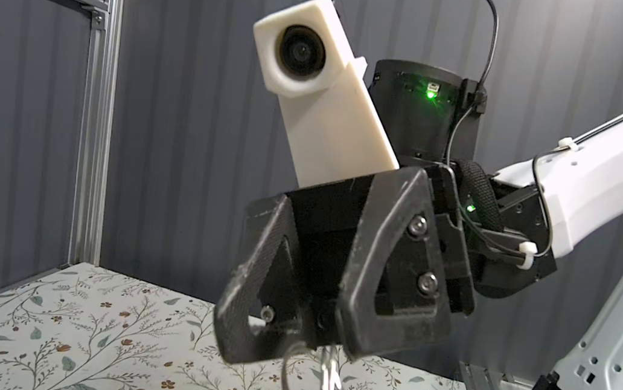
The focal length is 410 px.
the depth at the surface at column 142, row 367 (centimetres)?
Answer: 53
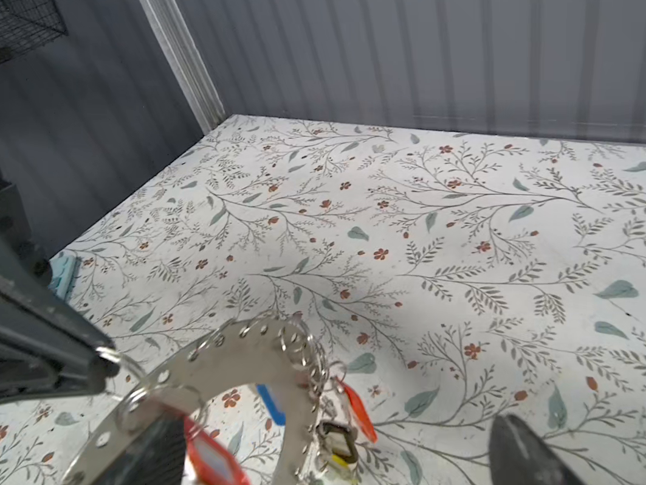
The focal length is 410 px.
the depth at the surface at column 69, row 382 (centimetres)?
Answer: 13
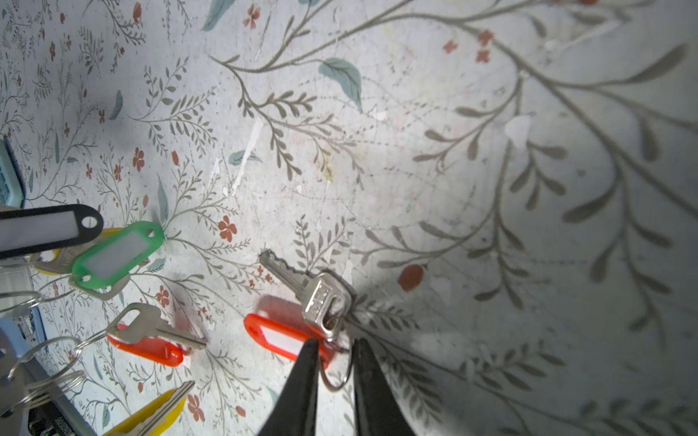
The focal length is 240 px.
the depth at the surface at column 348, row 216 (centimetres)?
Answer: 10
